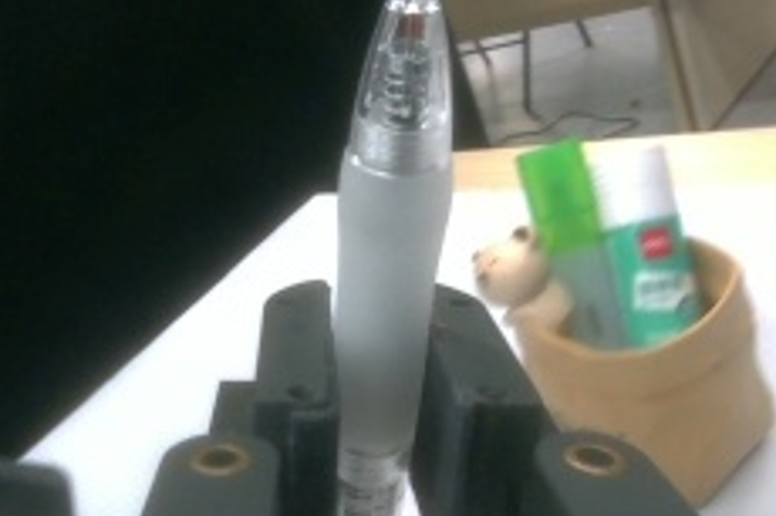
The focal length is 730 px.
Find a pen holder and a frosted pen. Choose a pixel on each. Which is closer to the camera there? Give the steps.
Pen holder: pixel (673, 396), depth: about 22.9 cm
Frosted pen: pixel (396, 180), depth: about 7.5 cm
Depths: 7.5 < 22.9
Answer: frosted pen
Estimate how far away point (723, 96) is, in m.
1.734
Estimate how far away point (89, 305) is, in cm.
122.5
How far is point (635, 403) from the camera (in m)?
0.234
